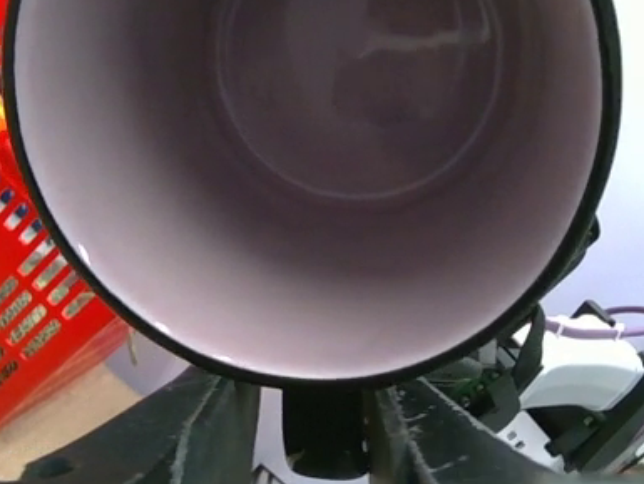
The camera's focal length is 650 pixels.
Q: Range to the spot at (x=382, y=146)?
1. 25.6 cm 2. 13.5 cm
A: 2
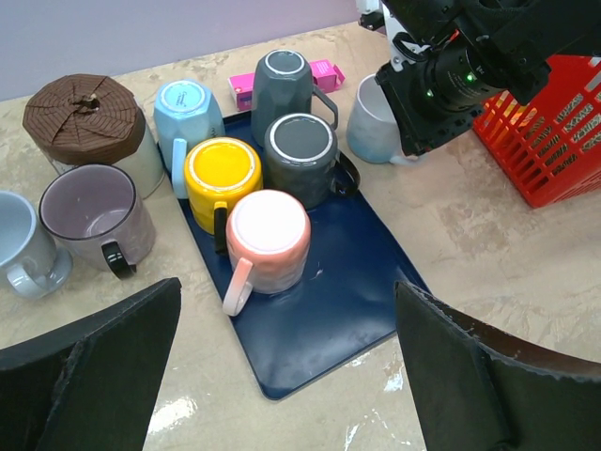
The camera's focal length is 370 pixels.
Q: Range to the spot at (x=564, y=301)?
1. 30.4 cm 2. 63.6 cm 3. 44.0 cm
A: 3
